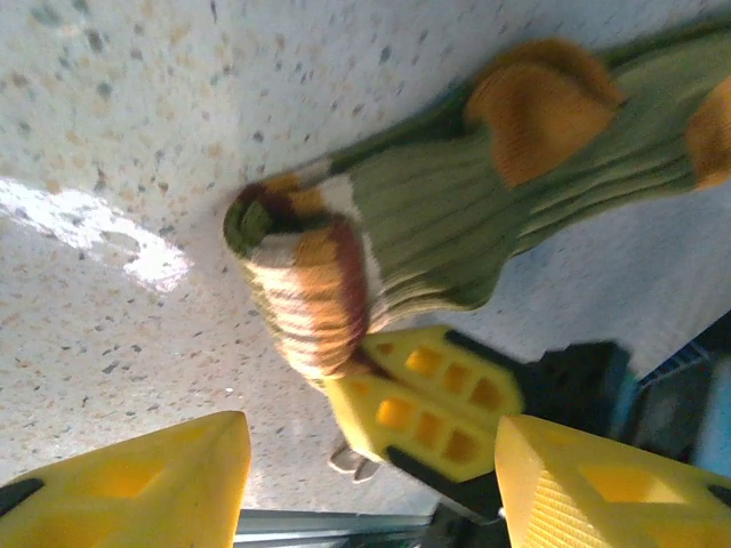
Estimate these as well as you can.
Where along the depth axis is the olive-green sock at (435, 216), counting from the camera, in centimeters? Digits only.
15.4
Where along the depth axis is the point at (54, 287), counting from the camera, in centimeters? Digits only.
11.3
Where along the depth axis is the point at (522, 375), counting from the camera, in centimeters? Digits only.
15.1
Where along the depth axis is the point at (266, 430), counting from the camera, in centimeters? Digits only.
21.3
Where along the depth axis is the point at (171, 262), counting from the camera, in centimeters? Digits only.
12.5
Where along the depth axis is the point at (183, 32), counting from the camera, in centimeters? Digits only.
9.1
